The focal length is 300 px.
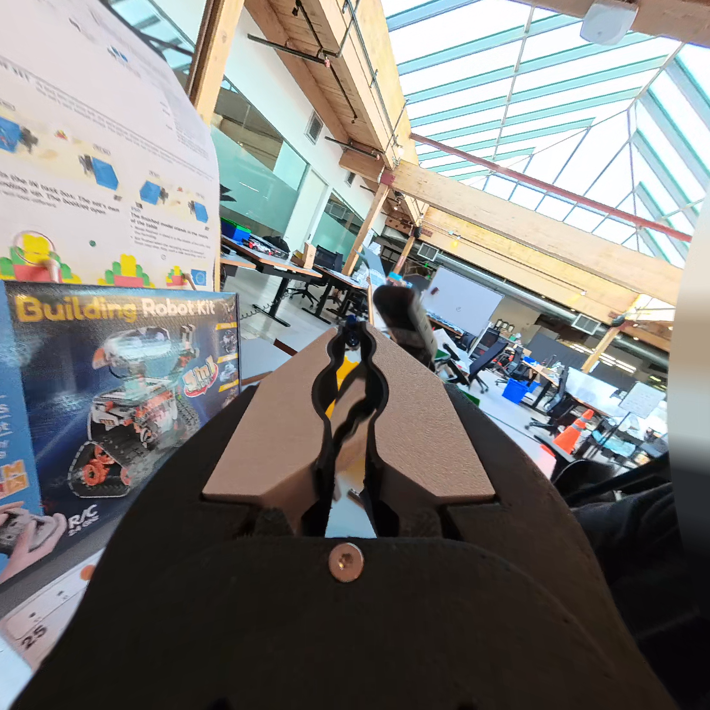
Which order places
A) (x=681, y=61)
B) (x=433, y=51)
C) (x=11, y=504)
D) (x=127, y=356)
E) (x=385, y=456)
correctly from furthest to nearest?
1. (x=433, y=51)
2. (x=681, y=61)
3. (x=127, y=356)
4. (x=11, y=504)
5. (x=385, y=456)

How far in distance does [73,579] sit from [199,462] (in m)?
0.316

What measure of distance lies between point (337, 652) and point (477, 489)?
4.0 cm

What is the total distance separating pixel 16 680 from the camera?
0.640 ft

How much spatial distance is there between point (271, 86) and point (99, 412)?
235.88 inches

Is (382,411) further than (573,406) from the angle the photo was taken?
No

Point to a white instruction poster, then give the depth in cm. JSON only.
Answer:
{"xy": [96, 154], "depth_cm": 31.1}

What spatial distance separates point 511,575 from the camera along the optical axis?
0.159 feet

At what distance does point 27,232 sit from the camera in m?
0.273

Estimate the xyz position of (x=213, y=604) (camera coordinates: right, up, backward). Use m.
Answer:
(-0.022, -0.038, -0.045)

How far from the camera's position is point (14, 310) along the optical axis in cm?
21.5

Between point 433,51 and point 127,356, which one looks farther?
point 433,51

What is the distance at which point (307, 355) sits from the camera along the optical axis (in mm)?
111

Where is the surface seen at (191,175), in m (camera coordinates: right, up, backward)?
(-0.231, 0.254, -0.421)

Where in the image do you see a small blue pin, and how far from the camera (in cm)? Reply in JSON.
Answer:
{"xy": [350, 335], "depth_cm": 14.5}

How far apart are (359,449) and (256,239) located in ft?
10.053

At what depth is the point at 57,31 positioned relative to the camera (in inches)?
11.01

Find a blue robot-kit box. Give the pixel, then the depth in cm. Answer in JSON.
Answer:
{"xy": [115, 384], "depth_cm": 28.7}

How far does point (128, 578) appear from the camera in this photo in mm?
52

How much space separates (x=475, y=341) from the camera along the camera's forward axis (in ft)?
12.859
